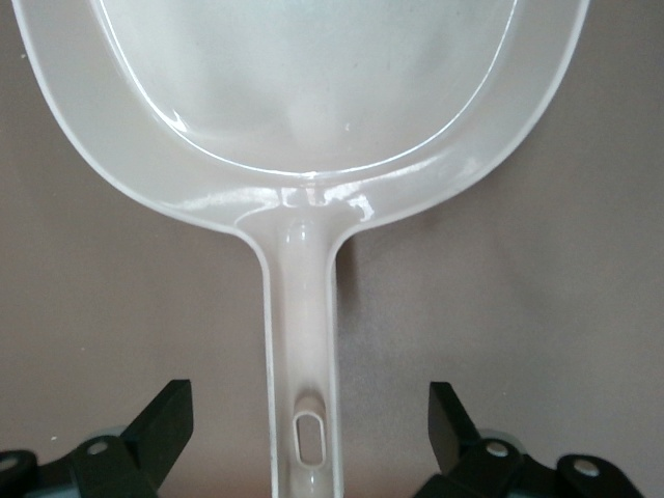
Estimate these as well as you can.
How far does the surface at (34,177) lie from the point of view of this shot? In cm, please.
~22.9 centimeters
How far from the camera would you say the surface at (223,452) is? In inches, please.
~11.6 inches
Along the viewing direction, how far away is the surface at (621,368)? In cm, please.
~24.3 centimeters
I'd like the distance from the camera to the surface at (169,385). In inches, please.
~5.6 inches
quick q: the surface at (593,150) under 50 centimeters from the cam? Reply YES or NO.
YES
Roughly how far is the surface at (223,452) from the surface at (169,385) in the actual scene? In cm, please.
~18.3 centimeters
